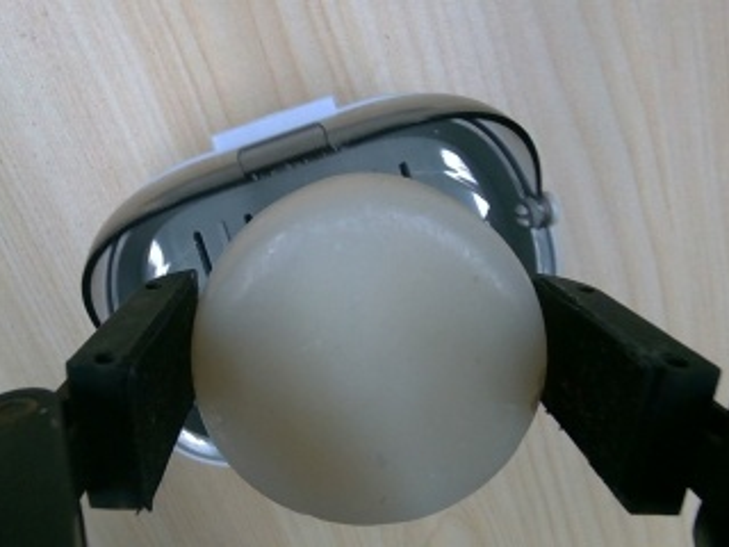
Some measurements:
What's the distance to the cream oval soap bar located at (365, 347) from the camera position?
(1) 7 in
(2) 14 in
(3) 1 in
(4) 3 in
4

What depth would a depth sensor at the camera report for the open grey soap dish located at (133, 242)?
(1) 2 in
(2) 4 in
2

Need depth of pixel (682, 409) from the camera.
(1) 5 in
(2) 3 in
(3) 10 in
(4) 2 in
2

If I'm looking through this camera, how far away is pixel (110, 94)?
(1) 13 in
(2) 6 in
2

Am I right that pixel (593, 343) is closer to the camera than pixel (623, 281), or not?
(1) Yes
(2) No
1

